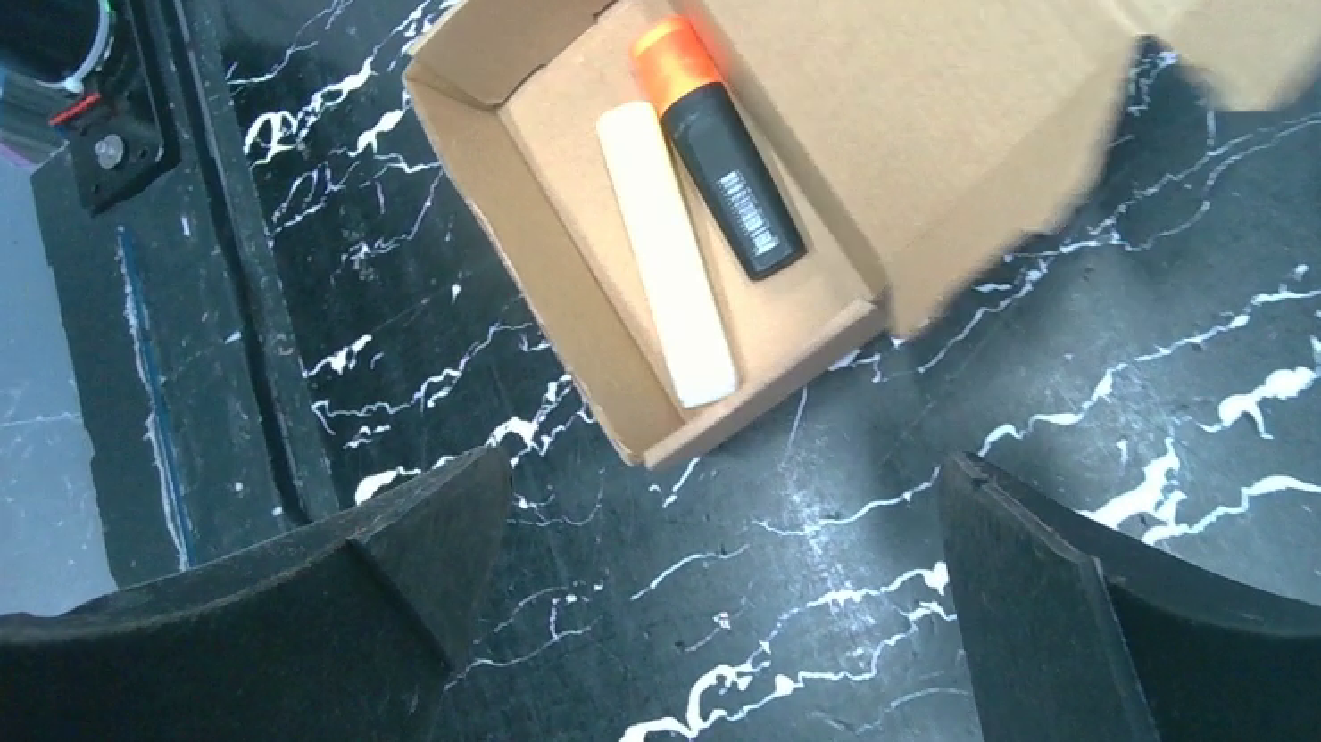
Query: Someone sees this photo reflected in a mirror. Which half, right or left, should they look at to find the part of the box located at (x=922, y=59)?
Result: Left.
Query: Which image direction, left or right, takes a centred tool away from the box located at (x=922, y=59)?
Result: Left.
